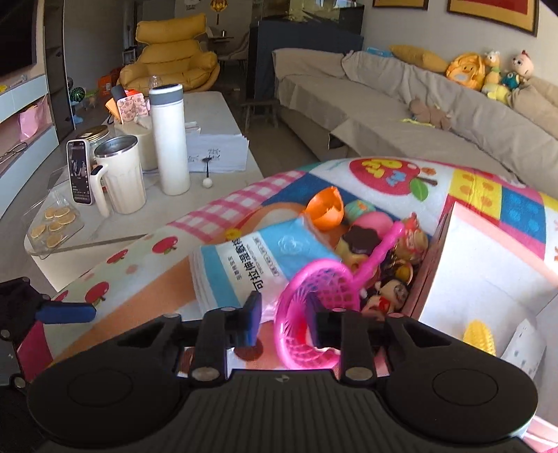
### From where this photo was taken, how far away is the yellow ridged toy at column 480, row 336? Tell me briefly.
Roughly 16.7 cm from the viewpoint.

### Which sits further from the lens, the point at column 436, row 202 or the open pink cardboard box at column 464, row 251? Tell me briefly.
The point at column 436, row 202, by depth.

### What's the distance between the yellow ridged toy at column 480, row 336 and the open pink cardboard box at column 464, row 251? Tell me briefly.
Just about 11.5 cm.

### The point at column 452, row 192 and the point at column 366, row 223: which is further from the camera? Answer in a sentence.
The point at column 452, row 192 is further.

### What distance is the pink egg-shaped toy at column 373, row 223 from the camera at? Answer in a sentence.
Its depth is about 24.1 cm.

